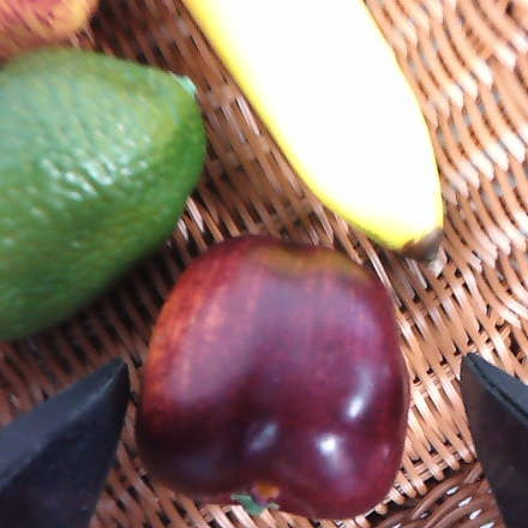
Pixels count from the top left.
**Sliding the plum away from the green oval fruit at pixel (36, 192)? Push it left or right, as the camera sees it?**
right

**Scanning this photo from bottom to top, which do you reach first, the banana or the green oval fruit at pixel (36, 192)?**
the green oval fruit

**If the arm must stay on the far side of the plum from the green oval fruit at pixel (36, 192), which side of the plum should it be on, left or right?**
right

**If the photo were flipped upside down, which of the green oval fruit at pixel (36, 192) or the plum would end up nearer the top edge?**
the plum

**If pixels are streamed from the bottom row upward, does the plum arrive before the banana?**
yes

